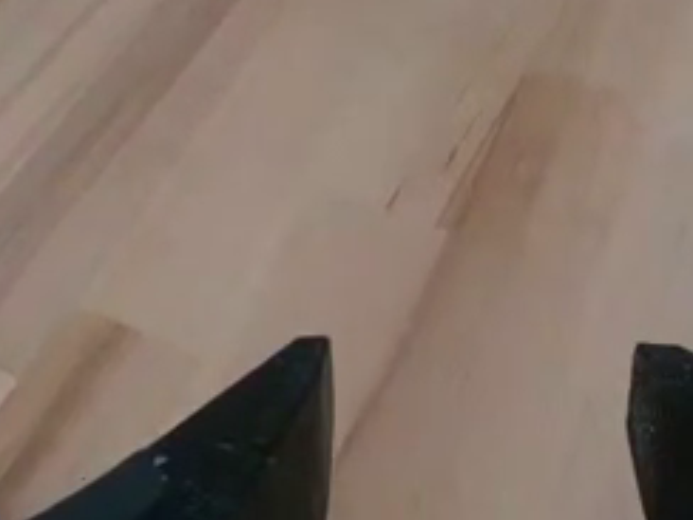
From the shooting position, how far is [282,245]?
0.282 meters

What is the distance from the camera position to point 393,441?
0.804ft

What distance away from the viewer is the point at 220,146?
30.5 cm

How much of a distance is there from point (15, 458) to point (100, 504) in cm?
20.2

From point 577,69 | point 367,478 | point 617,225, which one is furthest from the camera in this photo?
point 577,69

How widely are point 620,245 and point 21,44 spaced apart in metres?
0.225

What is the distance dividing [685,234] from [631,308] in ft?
0.103

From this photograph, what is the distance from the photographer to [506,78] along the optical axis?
0.309 metres

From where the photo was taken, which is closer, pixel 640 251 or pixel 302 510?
pixel 302 510

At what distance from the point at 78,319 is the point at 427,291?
0.336 feet

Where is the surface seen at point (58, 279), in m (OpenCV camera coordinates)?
(-0.086, 0.006, 0.284)

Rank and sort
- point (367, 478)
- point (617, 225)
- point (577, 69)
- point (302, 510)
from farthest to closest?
point (577, 69) → point (617, 225) → point (367, 478) → point (302, 510)

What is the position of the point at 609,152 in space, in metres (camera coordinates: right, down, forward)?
(0.084, -0.035, 0.288)

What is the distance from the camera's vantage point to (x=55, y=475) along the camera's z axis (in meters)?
0.250

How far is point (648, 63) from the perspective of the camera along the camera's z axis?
0.306 metres

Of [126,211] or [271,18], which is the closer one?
[126,211]

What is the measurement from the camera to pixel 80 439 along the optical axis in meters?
0.255

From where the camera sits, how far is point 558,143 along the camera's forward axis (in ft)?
0.958

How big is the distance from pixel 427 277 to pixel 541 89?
8.2 cm

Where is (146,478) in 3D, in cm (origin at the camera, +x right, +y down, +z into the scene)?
(-1.5, 1.7, 7.2)

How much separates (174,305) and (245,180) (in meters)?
0.048

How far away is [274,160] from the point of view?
0.985ft
